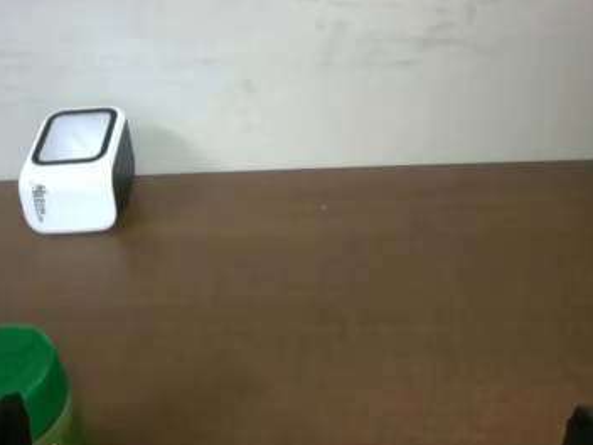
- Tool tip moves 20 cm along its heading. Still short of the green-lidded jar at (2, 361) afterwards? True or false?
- False
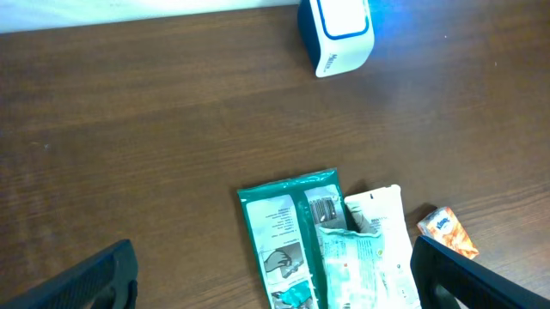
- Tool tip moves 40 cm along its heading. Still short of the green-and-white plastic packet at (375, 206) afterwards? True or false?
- False
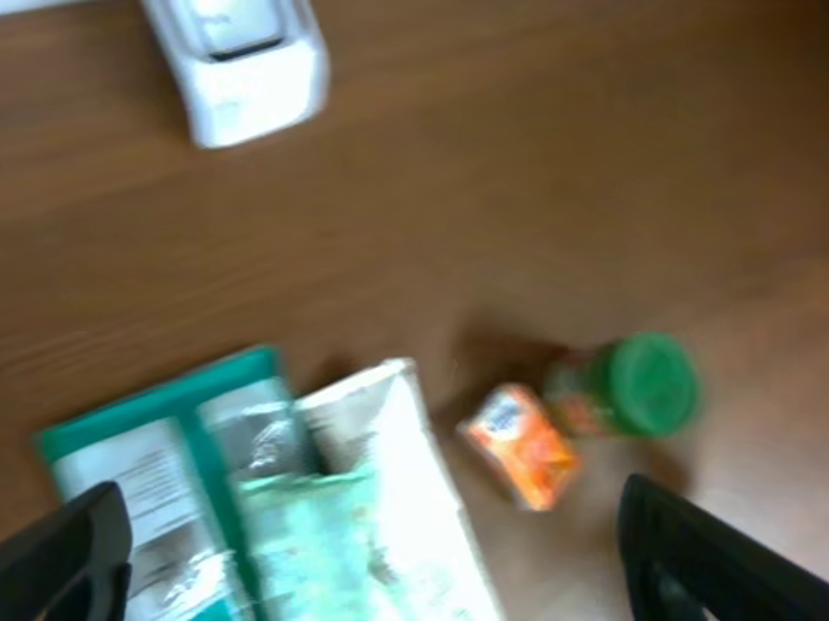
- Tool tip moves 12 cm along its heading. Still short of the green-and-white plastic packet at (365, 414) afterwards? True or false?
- True
